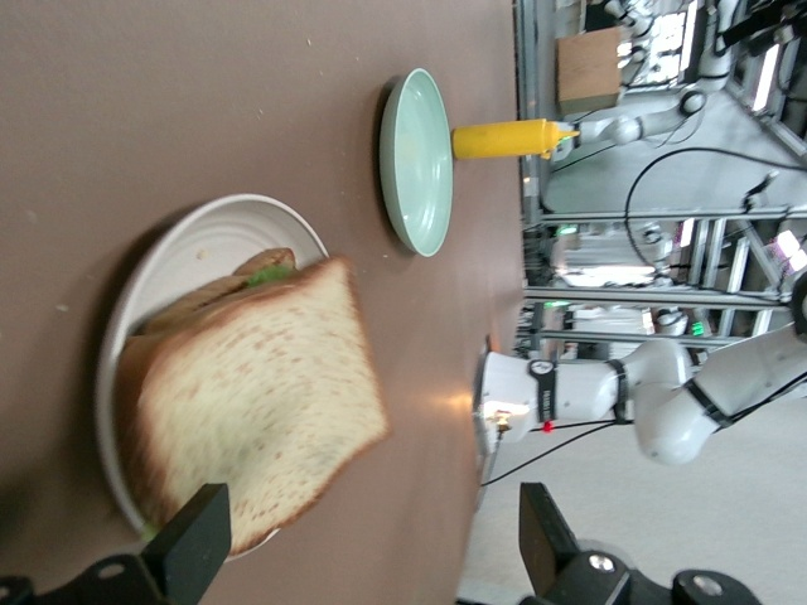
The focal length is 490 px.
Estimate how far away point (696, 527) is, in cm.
97.4
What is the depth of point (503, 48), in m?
1.148
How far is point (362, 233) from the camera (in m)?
0.459
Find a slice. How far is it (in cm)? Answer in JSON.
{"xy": [254, 397], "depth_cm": 23.0}
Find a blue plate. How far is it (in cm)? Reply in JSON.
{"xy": [416, 135], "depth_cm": 56.3}
